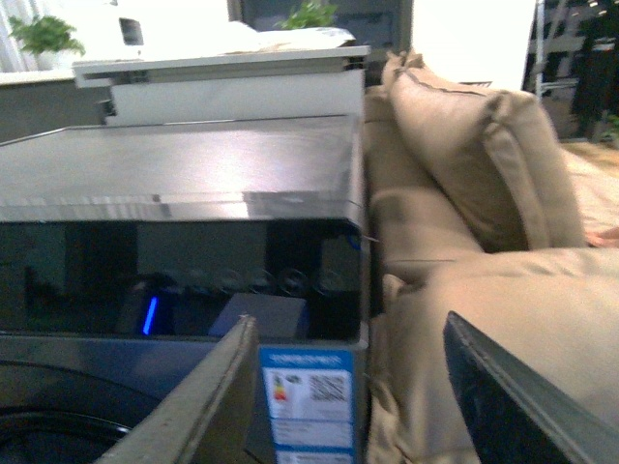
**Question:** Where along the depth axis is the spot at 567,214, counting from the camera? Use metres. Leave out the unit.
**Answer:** 0.550

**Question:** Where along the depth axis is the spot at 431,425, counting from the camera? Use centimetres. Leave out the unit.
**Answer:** 33.1

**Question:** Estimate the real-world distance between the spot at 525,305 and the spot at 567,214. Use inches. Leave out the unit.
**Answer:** 10.2

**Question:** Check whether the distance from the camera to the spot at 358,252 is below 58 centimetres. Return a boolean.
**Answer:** true

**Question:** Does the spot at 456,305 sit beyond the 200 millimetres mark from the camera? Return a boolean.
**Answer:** true

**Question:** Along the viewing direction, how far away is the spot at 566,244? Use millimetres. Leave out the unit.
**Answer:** 553

